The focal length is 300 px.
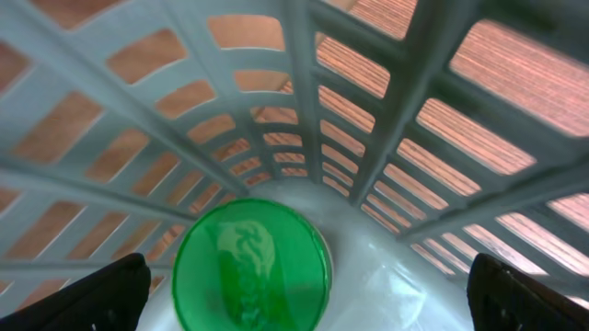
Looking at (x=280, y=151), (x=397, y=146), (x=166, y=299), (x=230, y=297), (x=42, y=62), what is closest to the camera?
(x=42, y=62)

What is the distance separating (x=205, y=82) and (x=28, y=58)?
0.161ft

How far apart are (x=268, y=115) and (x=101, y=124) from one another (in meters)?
0.06

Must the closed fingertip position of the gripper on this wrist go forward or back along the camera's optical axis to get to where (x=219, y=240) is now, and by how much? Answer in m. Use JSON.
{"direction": "forward", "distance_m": 0.036}

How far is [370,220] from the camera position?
0.637ft

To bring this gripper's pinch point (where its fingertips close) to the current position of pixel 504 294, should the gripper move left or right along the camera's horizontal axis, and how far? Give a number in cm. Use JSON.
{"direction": "right", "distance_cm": 4.9}

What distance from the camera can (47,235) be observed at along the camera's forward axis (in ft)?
0.35

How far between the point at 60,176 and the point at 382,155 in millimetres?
112

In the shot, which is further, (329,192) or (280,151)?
(329,192)

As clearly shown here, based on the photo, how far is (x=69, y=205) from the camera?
0.11m

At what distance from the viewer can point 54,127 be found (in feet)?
0.28

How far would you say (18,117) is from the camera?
7.8cm

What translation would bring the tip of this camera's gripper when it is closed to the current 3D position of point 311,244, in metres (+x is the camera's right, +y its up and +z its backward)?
(0.008, 0.001, -0.030)

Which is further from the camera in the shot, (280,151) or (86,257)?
(280,151)

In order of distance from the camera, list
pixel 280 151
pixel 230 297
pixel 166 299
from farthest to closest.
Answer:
pixel 166 299
pixel 280 151
pixel 230 297

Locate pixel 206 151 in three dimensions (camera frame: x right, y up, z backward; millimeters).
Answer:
(-44, 7, -146)

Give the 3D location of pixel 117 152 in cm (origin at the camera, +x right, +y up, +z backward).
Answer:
(-6.6, 0.5, -10.9)

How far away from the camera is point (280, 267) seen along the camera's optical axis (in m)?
0.12

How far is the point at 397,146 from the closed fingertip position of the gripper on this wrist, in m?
0.05

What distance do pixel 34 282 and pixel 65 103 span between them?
80 millimetres

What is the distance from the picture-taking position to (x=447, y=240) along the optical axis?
0.14 m

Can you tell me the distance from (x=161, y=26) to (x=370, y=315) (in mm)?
192

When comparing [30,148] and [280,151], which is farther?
[280,151]

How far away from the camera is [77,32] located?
0.07m

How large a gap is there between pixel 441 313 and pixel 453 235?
0.282 feet

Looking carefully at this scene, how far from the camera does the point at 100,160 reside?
10.6cm

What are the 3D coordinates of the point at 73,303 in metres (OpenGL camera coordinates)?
(-0.049, -0.030, -0.065)
